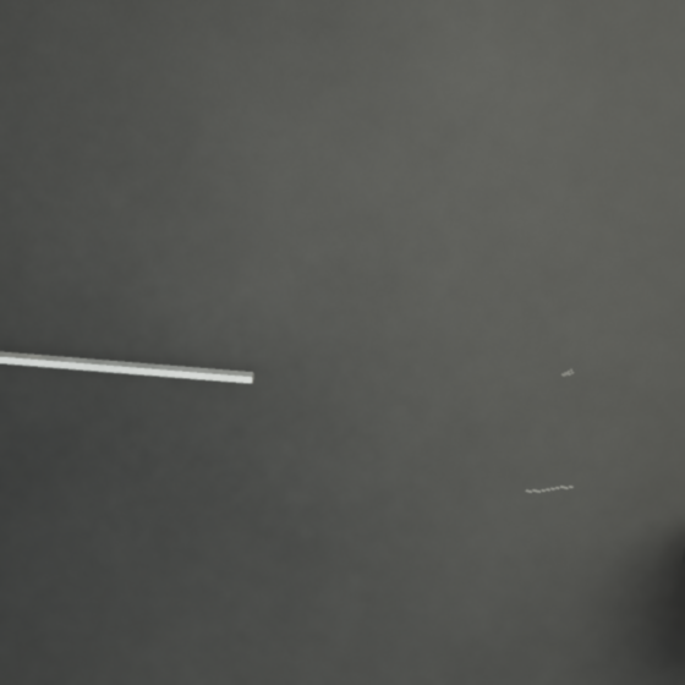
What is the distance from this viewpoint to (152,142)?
15.9cm

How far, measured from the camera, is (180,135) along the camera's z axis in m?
0.158

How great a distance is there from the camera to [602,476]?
19.3cm

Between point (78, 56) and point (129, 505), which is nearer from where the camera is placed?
point (78, 56)

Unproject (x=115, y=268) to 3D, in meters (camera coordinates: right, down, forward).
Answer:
(-0.063, -0.021, 0.169)

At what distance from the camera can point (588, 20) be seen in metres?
0.152

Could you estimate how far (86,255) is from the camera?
167mm

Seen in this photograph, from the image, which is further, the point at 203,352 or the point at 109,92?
the point at 203,352

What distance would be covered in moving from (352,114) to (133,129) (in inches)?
2.24

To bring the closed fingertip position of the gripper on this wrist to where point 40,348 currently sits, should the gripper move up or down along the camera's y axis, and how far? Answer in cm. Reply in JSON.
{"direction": "up", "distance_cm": 2.7}

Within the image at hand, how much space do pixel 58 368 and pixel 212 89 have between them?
9.1cm

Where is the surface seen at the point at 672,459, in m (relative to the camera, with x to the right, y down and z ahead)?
(0.104, 0.037, 0.191)

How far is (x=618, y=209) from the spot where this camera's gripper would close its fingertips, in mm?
124

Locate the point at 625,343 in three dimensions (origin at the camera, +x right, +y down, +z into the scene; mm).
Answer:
(83, 0, 179)

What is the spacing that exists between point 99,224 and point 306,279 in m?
0.058

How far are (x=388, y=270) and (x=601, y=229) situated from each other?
2.36 inches

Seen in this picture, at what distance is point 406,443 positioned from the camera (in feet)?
0.615

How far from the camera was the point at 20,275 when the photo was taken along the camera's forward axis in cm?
16.9

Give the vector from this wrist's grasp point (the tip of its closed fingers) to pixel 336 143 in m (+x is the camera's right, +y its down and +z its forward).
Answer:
(0.000, -0.081, 0.065)

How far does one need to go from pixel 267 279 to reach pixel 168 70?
0.059 meters

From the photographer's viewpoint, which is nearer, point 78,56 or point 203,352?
point 78,56

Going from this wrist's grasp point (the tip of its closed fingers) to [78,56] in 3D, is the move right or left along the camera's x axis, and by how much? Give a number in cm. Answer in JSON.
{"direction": "left", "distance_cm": 6.5}

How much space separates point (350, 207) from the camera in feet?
0.541

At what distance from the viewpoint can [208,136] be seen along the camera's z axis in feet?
0.520

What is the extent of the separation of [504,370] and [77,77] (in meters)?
0.140
